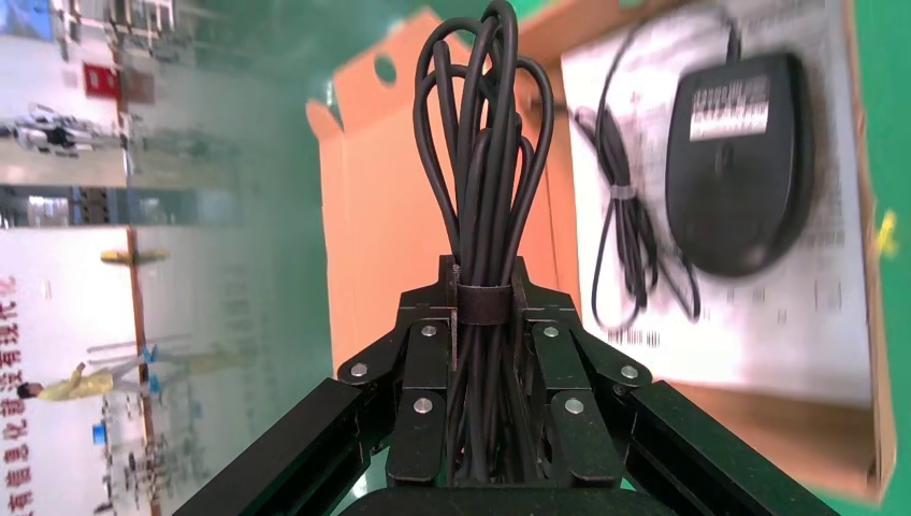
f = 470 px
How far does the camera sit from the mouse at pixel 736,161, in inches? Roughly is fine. Its depth is about 9 inches.
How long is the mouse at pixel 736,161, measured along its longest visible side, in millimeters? I make the mouse at pixel 736,161 about 103 millimeters.
